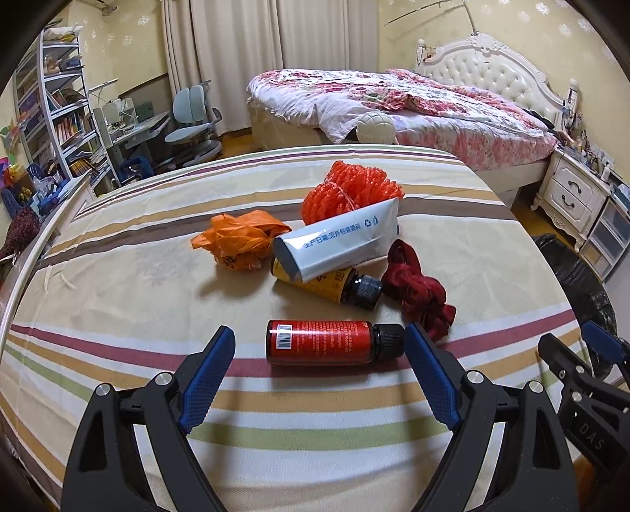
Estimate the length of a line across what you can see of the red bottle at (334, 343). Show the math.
Physical span ≈ 2.3 cm
Edges: (334, 366), (335, 320)
Span in pixels = √((335 - 334)² + (366 - 320)²) = 46 px
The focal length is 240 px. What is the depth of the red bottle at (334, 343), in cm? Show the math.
Depth = focal length × physical span / span in pixels = 240 × 2.3 / 46 = 12.0 cm
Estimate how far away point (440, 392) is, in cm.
7.0
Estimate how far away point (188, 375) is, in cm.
7.3
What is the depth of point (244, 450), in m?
0.092
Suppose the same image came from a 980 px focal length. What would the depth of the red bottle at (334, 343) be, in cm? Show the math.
Depth = focal length × physical span / span in pixels = 980 × 2.3 / 46 = 49.0 cm
